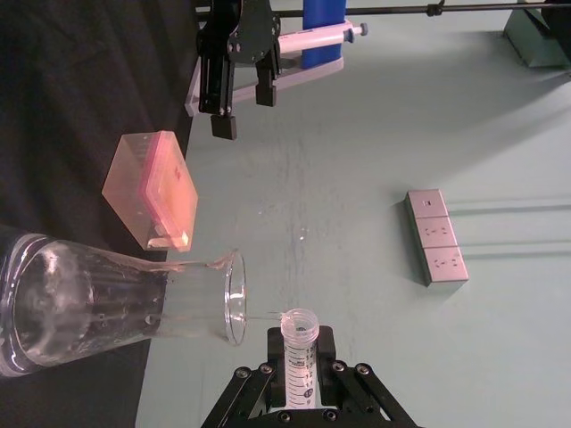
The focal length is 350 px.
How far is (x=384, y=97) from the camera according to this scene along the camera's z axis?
113.5 cm

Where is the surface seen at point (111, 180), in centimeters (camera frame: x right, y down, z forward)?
(-16.2, -3.2, 33.0)

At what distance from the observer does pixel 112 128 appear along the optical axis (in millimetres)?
344

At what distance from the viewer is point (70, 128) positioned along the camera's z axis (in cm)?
27.8

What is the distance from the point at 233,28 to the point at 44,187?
0.17 m

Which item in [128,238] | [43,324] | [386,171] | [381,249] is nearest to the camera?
[43,324]

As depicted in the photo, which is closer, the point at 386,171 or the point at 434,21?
the point at 386,171

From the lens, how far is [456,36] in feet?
4.28

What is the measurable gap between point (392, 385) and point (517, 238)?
48.3cm

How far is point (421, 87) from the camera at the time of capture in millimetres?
1156

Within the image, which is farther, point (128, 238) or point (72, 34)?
point (128, 238)

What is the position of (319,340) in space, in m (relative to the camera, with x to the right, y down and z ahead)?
(0.015, 0.053, 0.148)

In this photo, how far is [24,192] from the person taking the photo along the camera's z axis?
0.752ft

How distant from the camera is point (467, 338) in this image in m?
0.74

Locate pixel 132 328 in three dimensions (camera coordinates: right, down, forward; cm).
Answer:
(-6.5, 4.9, 15.0)

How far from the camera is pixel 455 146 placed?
101.9cm

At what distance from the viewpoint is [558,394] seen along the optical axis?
0.67 metres

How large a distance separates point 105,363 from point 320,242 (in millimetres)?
603

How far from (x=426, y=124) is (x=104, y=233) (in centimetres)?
99.7

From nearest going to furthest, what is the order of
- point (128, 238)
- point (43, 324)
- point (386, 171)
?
point (43, 324), point (128, 238), point (386, 171)

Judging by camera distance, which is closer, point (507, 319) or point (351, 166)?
point (507, 319)

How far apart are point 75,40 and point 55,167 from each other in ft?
0.36

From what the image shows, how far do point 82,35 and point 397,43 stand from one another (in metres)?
1.25
